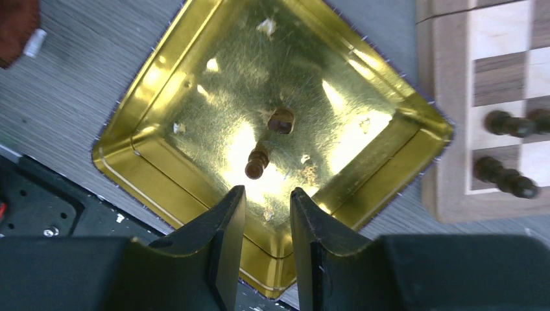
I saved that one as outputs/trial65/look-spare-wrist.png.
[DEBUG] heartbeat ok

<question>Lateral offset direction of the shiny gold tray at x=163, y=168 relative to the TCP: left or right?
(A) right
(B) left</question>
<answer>B</answer>
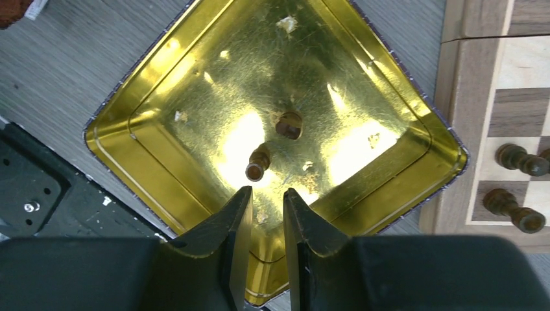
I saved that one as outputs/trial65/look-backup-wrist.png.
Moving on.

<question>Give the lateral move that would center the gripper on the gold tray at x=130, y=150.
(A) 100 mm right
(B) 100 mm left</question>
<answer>B</answer>
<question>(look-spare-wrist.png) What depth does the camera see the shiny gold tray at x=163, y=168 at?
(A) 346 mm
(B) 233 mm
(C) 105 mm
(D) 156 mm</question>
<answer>B</answer>
